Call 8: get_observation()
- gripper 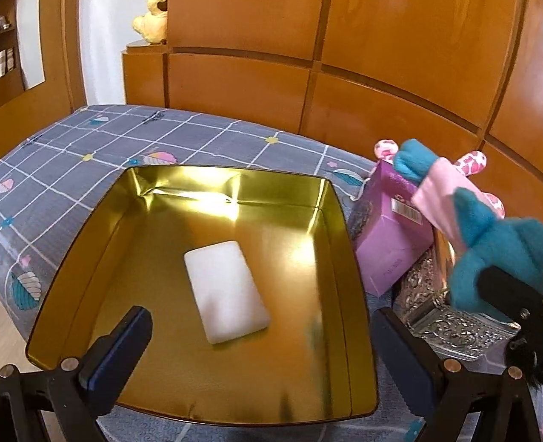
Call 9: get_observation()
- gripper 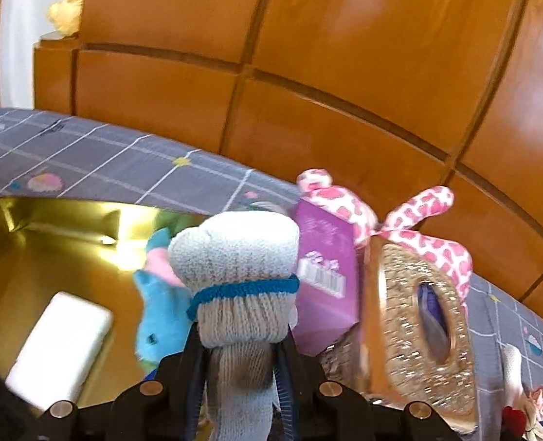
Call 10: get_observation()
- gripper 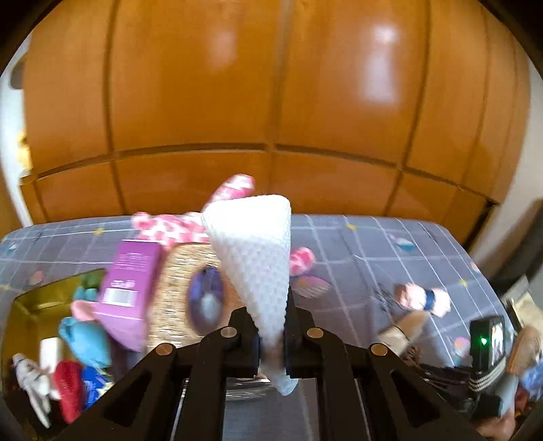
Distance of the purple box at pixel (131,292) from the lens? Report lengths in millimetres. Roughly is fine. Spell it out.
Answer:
One hundred eighty millimetres
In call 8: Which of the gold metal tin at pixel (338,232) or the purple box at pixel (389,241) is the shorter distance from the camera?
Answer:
The purple box
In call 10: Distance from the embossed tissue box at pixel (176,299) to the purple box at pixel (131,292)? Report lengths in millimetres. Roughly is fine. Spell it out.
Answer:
Fifty-nine millimetres
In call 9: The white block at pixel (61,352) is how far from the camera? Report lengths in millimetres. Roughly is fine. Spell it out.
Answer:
One hundred sixty-five millimetres
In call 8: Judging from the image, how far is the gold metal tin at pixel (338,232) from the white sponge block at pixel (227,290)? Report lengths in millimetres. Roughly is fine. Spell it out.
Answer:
One hundred thirty-seven millimetres
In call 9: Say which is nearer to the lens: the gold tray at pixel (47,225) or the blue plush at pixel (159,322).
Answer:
The blue plush
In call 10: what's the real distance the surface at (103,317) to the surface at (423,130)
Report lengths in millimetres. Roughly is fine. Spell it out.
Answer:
Seven hundred seventy-seven millimetres
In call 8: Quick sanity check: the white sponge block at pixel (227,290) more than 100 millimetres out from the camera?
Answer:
Yes
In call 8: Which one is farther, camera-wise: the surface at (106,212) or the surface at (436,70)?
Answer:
The surface at (436,70)
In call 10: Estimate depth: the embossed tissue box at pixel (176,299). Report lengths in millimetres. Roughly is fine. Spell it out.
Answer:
One hundred seventy-eight millimetres
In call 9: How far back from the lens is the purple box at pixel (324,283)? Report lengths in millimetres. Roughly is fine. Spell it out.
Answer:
One hundred ninety-six millimetres
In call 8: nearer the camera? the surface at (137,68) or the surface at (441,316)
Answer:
The surface at (441,316)
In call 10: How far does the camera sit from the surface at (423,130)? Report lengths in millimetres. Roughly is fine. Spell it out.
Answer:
Four hundred twenty-two millimetres
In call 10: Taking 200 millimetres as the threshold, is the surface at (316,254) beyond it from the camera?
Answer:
Yes
